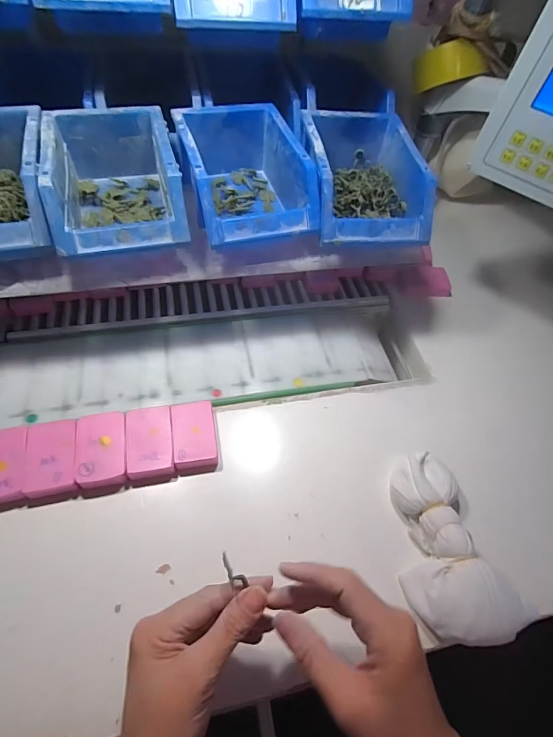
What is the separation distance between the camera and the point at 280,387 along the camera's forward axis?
45.9 cm

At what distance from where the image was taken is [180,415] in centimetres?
41.6

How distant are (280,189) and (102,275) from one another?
9.35 inches

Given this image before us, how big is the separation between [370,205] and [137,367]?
339 millimetres

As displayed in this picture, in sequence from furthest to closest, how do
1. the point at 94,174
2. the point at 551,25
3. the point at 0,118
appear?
the point at 94,174, the point at 0,118, the point at 551,25

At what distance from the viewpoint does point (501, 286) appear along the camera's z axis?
603 millimetres

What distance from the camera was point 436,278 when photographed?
22.98 inches

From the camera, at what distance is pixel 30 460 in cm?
37.5

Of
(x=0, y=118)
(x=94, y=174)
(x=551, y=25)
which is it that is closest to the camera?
(x=551, y=25)

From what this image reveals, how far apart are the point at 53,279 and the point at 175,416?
182 mm

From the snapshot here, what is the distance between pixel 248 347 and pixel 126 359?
0.144 m

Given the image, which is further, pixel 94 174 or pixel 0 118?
pixel 94 174

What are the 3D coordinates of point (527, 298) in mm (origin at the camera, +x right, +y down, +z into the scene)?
(384, -107, 602)

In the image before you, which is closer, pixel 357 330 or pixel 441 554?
pixel 441 554

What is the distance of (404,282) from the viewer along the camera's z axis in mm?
572

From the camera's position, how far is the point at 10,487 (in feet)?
1.192

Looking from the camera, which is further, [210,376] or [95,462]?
[210,376]

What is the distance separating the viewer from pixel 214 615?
25.7 cm

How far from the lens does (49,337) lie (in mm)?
476

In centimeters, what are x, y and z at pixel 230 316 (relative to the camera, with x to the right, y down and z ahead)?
(-6.0, -6.9, 51.9)

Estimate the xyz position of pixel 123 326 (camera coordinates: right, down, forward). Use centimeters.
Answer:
(-19.3, -5.3, 49.6)

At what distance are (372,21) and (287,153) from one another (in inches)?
6.54

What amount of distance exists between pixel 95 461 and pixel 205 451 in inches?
4.08
